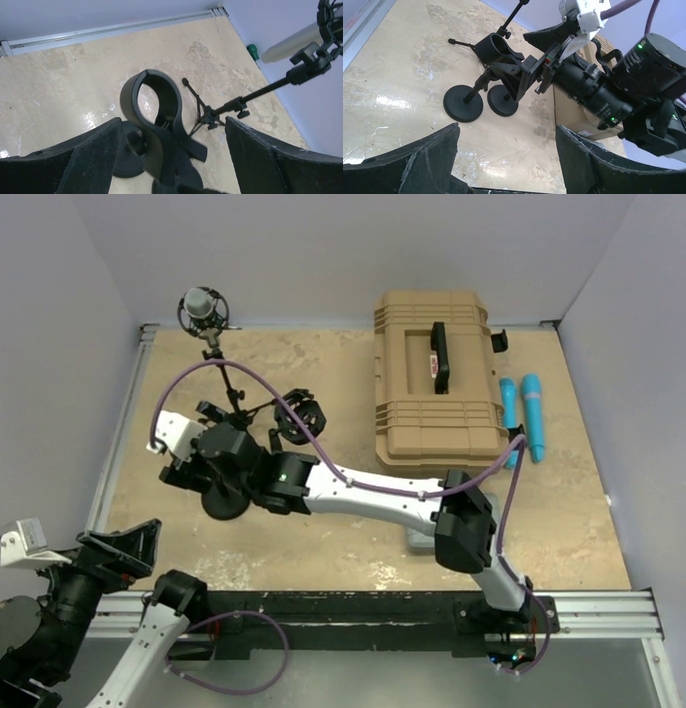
Prompt: Range to point (166, 104) in metres? Digits only.
Response: 0.161

Prompt: please estimate depth for the microphone at (290, 40)
Measure in metres. Digits only.
Response: 0.277

Prompt: Camera-to-point (15, 74) range in metres? Digits only.
Response: 0.319

Prompt: Are the camera and point (269, 69) separated by more than 0.42 metres? Yes or no?
Response: yes

Prompt: I want to know how far point (87, 145) is from the camera. Measure in metres. Digits only.
Response: 0.089

Prompt: Need depth of point (123, 67) from the camera. Measure in metres. Digits only.
Response: 0.406

Prompt: How far back from the lens is point (308, 89) in metres? Digits only.
Response: 0.527

